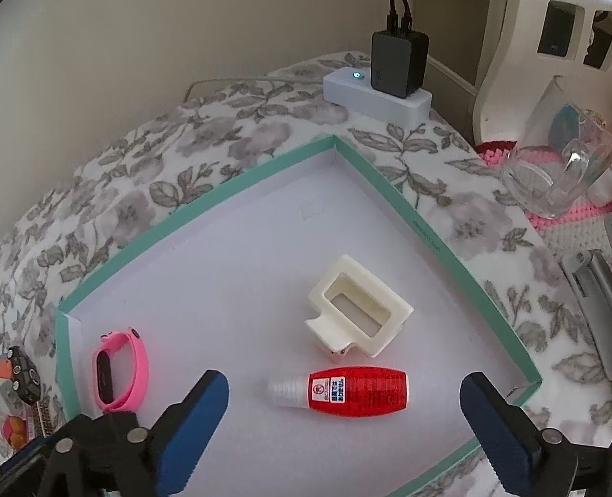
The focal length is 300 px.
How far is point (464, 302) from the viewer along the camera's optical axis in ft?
0.536

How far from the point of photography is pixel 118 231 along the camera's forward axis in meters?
0.267

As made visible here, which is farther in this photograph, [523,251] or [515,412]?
[523,251]

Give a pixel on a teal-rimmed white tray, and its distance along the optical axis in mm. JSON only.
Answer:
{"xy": [442, 256], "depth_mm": 170}

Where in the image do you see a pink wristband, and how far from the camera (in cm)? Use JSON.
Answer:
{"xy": [120, 368], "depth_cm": 18.5}

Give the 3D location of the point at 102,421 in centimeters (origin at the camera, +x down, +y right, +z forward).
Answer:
(10.5, -14.1, 13.8)

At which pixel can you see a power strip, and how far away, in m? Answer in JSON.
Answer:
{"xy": [377, 95], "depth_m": 0.266}

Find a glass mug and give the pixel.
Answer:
(558, 174)

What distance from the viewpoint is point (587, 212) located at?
207mm

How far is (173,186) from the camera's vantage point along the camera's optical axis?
11.00 inches

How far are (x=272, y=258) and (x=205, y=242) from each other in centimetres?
6.1

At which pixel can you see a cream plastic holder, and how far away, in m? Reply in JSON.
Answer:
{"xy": [360, 317], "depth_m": 0.156}

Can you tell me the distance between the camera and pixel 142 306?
0.692 feet

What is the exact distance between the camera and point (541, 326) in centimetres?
15.1

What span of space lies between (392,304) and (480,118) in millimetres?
232

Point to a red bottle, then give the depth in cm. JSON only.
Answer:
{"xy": [343, 391], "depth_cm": 13.7}

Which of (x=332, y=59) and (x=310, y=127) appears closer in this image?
(x=310, y=127)

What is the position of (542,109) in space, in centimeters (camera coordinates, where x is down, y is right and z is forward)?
(-12.3, 18.3, 16.4)

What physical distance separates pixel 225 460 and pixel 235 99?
1.292 ft

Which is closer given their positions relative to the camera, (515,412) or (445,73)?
(515,412)

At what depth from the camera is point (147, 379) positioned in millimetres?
176

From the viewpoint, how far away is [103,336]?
0.597 ft

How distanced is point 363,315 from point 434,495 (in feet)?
0.387
